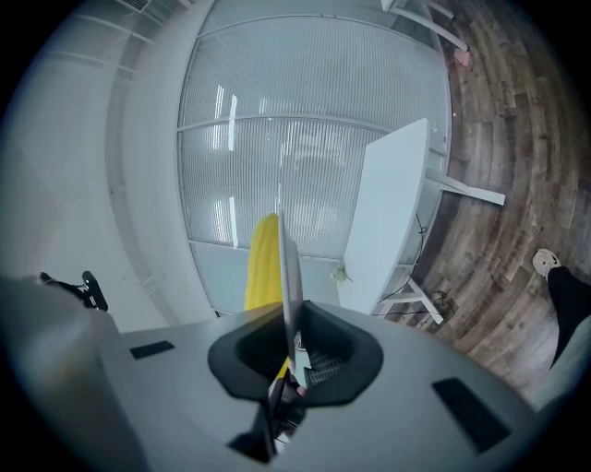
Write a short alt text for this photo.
A sideways fisheye view from a gripper shows a room with a ribbed glass partition and wood-look flooring.
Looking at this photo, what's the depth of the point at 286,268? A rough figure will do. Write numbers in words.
ninety-seven millimetres
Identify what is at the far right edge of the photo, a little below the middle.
It is a person's leg and foot, with dark trouser fabric and a pale shoe.
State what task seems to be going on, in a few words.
Handling a thin white object
